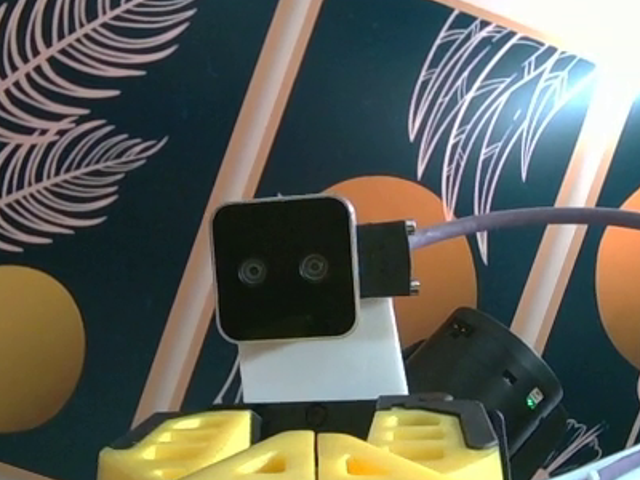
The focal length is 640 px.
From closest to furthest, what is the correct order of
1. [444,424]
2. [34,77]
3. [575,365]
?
1. [444,424]
2. [34,77]
3. [575,365]

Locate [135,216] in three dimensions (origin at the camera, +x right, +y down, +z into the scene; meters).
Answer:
(-0.192, -0.024, 0.654)

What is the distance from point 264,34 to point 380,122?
150 mm

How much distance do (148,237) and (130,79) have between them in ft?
0.539

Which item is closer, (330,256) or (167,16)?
(330,256)

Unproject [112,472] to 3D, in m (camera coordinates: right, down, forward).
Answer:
(-0.039, 0.044, 0.119)

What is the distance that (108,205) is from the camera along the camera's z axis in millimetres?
651

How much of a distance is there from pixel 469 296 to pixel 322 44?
1.016 feet

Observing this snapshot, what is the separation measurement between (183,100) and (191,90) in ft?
0.042

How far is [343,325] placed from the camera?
0.186 metres

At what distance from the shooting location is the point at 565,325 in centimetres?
69.6

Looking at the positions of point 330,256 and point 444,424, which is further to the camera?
point 330,256

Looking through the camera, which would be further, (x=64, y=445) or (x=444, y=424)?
(x=64, y=445)

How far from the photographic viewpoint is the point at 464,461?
0.376 ft

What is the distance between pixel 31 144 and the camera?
641 mm

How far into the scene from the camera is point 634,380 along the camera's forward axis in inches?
27.77

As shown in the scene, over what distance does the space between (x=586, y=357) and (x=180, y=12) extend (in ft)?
1.870

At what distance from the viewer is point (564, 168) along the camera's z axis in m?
0.685

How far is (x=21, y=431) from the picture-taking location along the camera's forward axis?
0.656 m

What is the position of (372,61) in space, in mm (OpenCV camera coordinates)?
(54, -187, 662)

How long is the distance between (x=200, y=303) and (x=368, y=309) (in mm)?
499

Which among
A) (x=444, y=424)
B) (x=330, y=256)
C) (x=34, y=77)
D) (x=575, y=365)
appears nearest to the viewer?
(x=444, y=424)

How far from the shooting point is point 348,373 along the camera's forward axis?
189 millimetres
